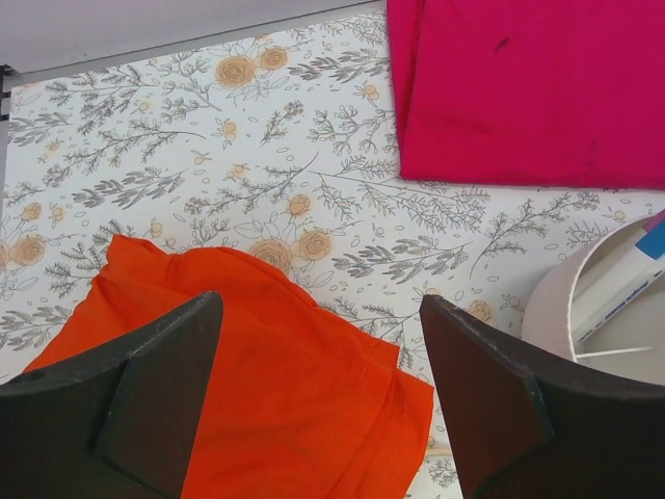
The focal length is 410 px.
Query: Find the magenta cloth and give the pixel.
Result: (531, 94)
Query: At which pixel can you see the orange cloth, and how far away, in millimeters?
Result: (260, 386), 270 mm
